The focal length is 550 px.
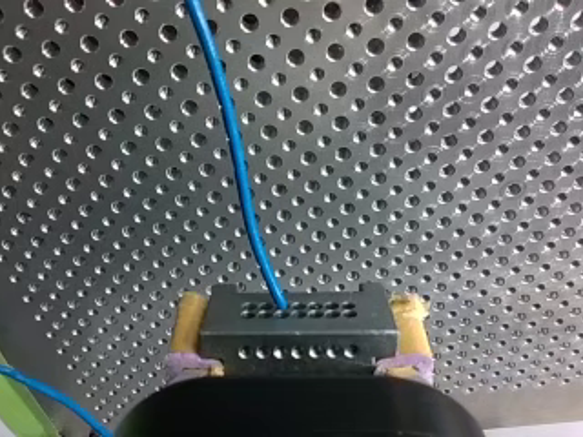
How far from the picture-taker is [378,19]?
0.878 feet

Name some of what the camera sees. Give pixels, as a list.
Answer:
- black connector (294, 339)
- blue cable (235, 164)

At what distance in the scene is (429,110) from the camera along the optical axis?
29.8 cm

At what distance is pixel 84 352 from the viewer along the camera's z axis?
0.426 m

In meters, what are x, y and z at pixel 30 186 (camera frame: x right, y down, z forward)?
(-0.154, -0.019, 0.327)

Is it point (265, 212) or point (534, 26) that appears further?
point (265, 212)

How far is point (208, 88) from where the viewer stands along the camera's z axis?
0.289 meters

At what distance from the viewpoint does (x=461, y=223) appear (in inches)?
13.69

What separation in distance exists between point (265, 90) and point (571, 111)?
166 millimetres

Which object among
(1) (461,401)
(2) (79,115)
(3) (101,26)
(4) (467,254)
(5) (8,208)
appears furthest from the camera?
(1) (461,401)

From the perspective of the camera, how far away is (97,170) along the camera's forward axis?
1.051 feet

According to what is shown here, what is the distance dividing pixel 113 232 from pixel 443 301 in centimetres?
23.2

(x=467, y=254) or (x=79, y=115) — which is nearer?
(x=79, y=115)

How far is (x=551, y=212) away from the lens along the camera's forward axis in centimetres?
34.3

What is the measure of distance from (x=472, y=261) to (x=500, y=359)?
0.383 feet

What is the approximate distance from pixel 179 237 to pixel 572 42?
249 mm

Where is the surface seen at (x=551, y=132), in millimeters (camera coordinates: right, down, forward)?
(145, -48, 308)

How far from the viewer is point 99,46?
275mm
